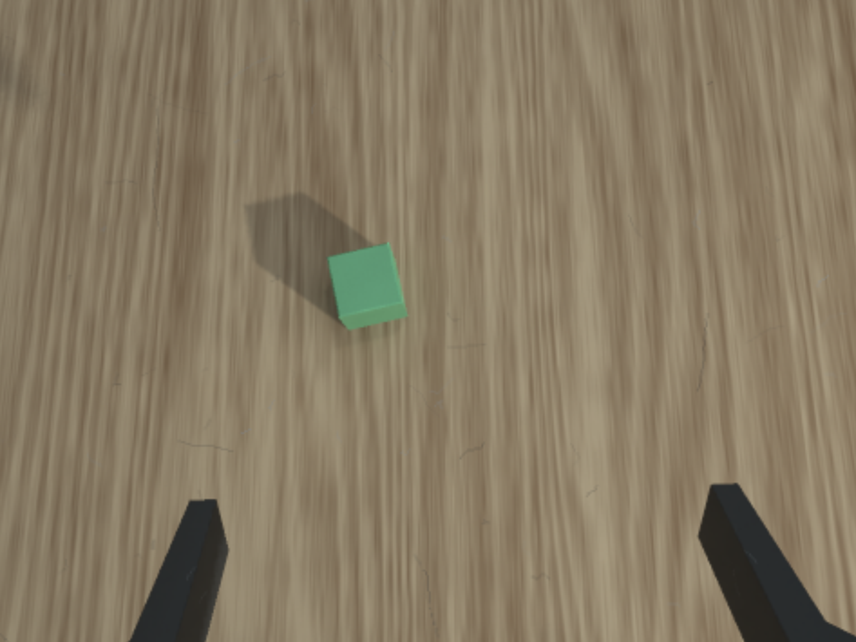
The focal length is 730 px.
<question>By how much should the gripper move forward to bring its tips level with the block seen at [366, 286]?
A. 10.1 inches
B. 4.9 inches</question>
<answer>B</answer>
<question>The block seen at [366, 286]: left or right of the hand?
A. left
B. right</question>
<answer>A</answer>
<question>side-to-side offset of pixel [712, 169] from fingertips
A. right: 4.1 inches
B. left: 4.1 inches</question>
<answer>A</answer>
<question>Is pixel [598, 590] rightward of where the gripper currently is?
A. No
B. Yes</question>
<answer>B</answer>
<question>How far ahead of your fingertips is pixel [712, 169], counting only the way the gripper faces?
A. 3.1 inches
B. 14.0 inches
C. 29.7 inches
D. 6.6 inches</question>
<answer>D</answer>
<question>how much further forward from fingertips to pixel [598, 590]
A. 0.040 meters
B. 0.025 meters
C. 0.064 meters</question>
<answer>C</answer>
